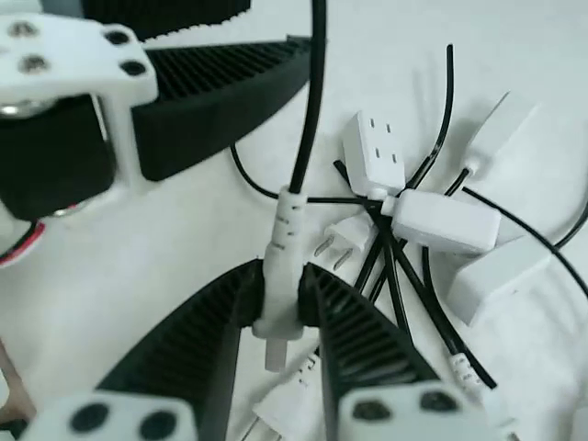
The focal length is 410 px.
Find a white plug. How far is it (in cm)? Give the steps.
Location: (374, 163)
Edge pixels: (345, 160), (398, 148)
Apparent size = sqrt((398 - 345)**2 + (160 - 148)**2) = 54 px
Physical size ~ 3.1 cm
Depth = focal length * physical size / apparent size = 410 * 3.1 / 54 = 23.5 cm
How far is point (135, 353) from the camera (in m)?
0.089
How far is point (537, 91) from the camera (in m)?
0.291
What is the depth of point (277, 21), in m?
0.318
